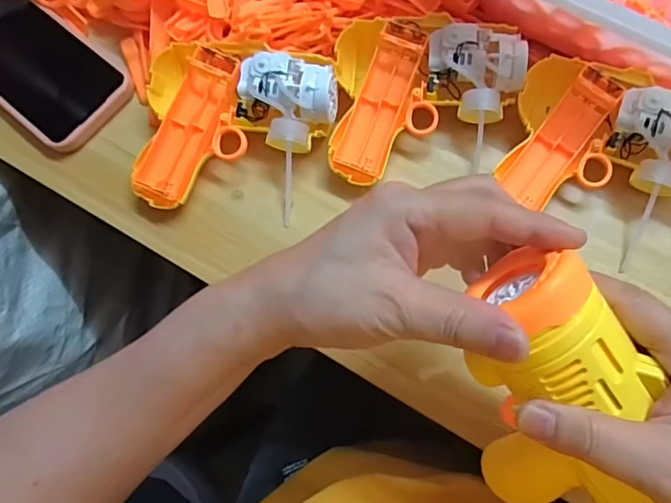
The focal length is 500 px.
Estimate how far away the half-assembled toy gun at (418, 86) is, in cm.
35.8
